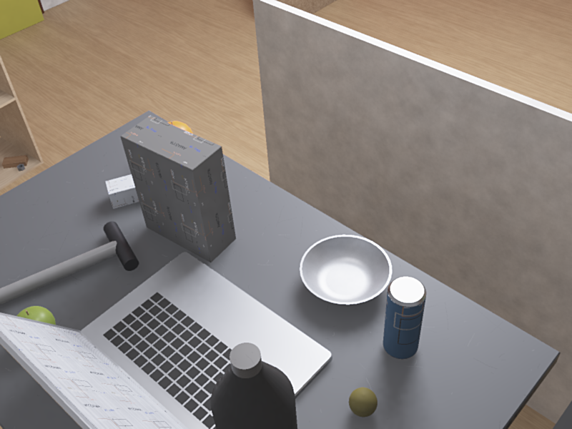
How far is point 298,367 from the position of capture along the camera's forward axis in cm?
94.8

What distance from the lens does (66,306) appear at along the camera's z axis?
1071mm

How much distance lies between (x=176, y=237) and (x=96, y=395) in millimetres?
390

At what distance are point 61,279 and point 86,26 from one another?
2555 mm

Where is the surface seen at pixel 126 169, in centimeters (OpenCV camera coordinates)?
(-32.6, -9.3, 132.2)

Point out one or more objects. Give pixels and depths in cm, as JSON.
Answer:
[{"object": "hammer", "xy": [76, 264], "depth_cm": 110.8}, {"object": "ball", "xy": [362, 402], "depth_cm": 87.5}]

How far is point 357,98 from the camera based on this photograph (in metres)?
1.501

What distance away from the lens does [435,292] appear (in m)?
1.050

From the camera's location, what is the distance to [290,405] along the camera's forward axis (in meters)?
0.657

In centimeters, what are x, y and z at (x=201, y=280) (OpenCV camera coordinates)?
(-14.2, 11.1, 108.0)

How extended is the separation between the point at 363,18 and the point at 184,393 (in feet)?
8.803

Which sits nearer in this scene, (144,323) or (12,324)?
(12,324)

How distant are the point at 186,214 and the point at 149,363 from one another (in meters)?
0.249

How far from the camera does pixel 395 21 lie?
3199 mm

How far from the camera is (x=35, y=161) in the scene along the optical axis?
2532mm

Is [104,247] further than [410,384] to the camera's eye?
Yes

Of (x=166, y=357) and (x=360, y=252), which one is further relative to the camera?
(x=360, y=252)

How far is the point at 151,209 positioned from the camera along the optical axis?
44.80 inches
